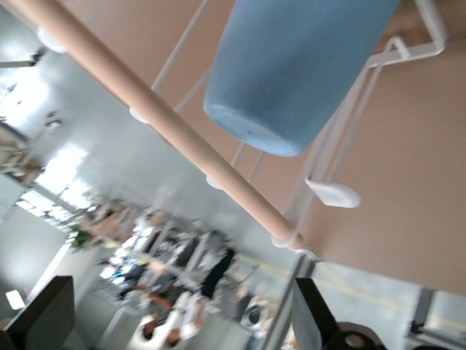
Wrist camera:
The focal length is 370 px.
| end-effector offset to the light-blue plastic cup | right: 53 mm, up: 114 mm, forward: 9 mm |
